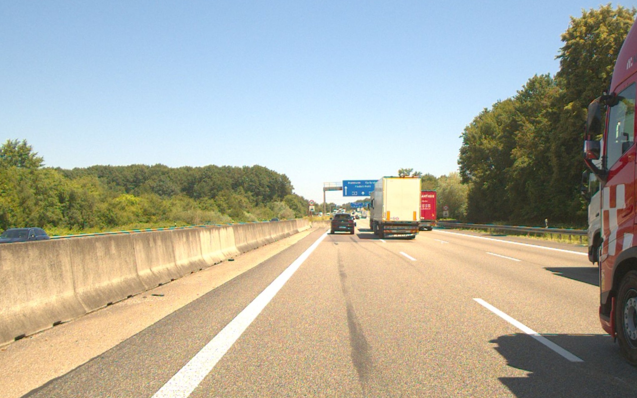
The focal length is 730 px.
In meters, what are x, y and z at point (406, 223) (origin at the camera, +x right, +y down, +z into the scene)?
(6.18, 1.67, 50.57)

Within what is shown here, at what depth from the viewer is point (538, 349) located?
27.1 ft

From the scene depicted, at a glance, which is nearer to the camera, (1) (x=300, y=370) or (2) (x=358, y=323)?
(1) (x=300, y=370)

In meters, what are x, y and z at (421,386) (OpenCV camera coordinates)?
(0.92, 1.61, 6.50)

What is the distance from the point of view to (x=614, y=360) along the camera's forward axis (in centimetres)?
764

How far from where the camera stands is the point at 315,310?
11744mm

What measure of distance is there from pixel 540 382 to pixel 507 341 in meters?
2.32

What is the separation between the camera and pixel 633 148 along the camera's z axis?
722 centimetres

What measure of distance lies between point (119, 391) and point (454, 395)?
2891 millimetres

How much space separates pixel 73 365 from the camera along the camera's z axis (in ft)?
24.7

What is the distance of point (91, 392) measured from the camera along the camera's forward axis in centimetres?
630

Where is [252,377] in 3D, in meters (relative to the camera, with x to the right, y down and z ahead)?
(-0.62, 1.60, 6.84)

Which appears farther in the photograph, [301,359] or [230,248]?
[230,248]

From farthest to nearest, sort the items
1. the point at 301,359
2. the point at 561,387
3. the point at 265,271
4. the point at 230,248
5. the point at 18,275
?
the point at 230,248, the point at 265,271, the point at 18,275, the point at 301,359, the point at 561,387

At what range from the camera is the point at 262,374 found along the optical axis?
7018mm

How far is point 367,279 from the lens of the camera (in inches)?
690

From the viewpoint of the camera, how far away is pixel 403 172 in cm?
4708

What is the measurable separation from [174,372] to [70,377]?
96 centimetres

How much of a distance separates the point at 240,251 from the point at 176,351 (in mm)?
20959

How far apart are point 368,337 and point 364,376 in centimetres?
225

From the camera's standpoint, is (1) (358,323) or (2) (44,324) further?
(1) (358,323)

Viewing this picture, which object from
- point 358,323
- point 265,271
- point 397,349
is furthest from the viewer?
point 265,271

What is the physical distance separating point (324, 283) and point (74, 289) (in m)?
6.28
